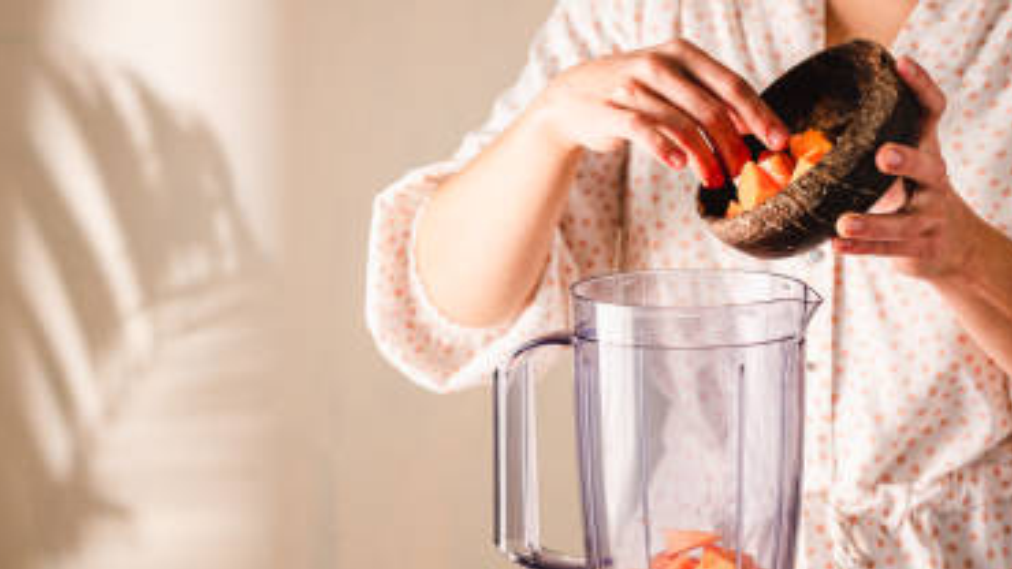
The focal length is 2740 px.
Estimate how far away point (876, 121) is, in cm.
142.0
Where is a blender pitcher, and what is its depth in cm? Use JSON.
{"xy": [674, 485], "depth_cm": 146.7}
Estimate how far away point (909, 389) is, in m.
1.711
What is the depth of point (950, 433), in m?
1.729
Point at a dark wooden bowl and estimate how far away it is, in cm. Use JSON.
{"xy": [849, 165], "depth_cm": 141.6}
